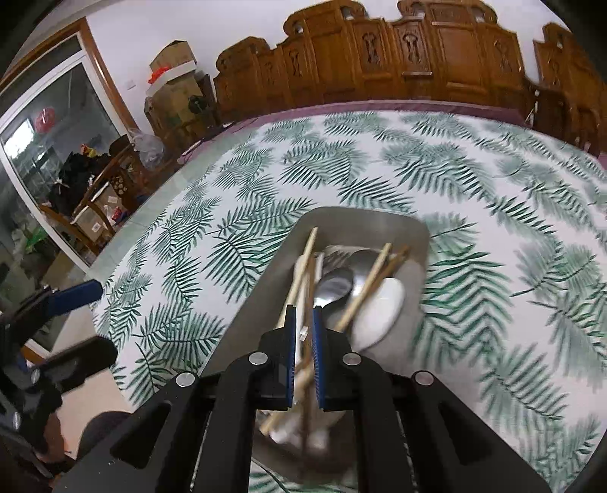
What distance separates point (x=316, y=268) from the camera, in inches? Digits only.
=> 8.4
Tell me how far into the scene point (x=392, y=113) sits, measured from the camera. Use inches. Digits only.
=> 19.4
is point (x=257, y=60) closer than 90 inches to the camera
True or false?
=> true
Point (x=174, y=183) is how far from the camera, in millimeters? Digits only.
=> 657
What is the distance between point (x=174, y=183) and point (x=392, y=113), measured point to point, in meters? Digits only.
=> 0.688
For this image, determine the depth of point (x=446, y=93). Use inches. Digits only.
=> 29.8
